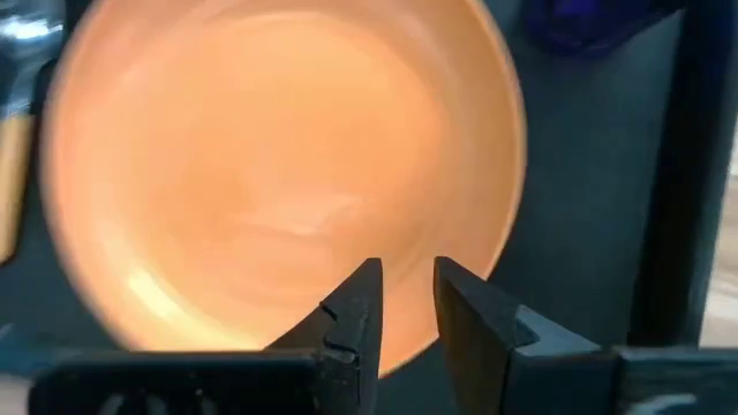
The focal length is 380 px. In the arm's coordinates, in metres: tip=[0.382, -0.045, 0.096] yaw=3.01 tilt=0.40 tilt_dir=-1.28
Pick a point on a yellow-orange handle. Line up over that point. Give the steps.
Yellow-orange handle: pixel (16, 125)
Spot straight below the gripper: (425, 245)
Gap right in the image ≈ -0.258 m
Gap up in the image ≈ 0.072 m
Image right, in the arm's axes = (cos(yaw), sin(yaw)) = (cos(3.01), sin(3.01)) = (-0.991, 0.131)
Image up, in the arm's axes = (-sin(yaw), cos(yaw)) = (-0.131, -0.991)
Move = gap right * image right + gap up * image up = -0.258 * (-0.991, 0.131) + 0.072 * (-0.131, -0.991) = (0.246, -0.105) m
Target = tip + move = (0.382, -0.045) + (0.246, -0.105) = (0.628, -0.150) m
Length of the move = sqrt(0.246^2 + (-0.105)^2) = 0.267 m
Lined up before moving (within 0.02 m)? 0.267 >= 0.02, so no
